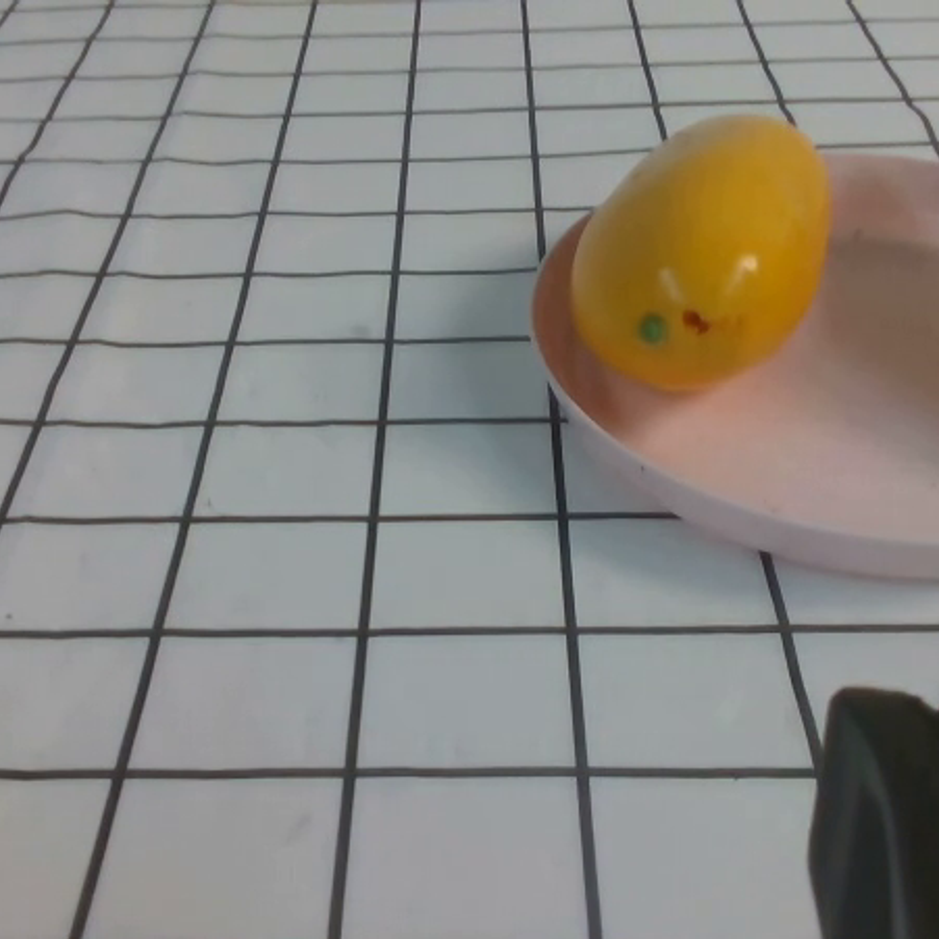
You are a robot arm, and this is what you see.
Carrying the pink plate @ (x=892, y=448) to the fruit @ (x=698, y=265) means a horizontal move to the left in the frame.
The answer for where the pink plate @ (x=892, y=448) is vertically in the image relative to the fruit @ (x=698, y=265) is down.
